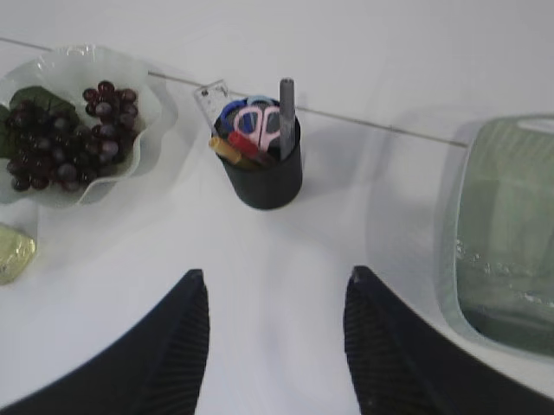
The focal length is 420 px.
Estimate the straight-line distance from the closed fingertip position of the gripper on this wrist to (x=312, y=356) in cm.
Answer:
31.5

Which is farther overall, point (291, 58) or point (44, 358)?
point (291, 58)

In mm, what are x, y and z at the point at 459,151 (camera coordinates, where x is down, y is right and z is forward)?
(-44, 200, 473)

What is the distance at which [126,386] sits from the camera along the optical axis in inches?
2.61

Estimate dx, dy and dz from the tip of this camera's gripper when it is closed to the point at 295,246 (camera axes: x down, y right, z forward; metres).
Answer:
(0.034, 0.019, 0.328)

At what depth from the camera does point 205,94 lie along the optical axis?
1.779 ft

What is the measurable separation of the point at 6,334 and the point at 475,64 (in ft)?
1.992

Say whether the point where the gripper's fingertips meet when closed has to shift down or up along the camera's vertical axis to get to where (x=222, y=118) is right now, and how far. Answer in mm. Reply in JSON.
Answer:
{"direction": "up", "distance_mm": 93}

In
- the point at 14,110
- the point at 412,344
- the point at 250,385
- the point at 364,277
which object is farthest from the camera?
the point at 14,110

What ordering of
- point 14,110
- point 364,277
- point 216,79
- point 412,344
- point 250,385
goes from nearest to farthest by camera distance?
point 412,344 → point 364,277 → point 250,385 → point 14,110 → point 216,79

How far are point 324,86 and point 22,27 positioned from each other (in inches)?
17.97

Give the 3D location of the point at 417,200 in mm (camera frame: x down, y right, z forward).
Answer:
(10, 148, 456)

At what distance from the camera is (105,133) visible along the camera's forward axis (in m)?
0.466

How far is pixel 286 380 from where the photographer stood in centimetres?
40.0

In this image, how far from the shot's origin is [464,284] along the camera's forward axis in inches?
16.19

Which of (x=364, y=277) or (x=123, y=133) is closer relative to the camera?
(x=364, y=277)

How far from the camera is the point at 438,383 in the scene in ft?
0.219

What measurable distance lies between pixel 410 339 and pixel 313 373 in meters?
0.349

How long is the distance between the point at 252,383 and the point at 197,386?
326mm

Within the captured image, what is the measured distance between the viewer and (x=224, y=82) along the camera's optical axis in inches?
21.63

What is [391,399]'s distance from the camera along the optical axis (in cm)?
8.0

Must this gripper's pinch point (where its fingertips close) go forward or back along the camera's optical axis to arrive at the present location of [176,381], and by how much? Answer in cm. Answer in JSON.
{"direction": "back", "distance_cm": 3.6}

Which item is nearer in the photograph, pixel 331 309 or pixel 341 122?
pixel 331 309

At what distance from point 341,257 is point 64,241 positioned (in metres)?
0.307

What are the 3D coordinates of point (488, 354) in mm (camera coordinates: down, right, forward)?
(149, 192, 392)

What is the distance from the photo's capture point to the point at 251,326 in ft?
1.383

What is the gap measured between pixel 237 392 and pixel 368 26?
0.466 m
